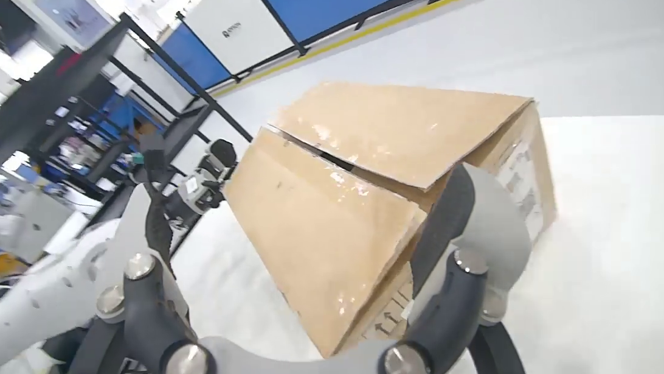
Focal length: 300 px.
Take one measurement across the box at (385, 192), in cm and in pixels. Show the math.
True span ≈ 26.9 cm
Edge pixels: (268, 269), (531, 99)
Apparent span = √((531 - 268)² + (269 - 99)²) = 313 px
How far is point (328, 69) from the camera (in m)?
2.509
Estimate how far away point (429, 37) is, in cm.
187.3
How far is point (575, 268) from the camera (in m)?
0.260
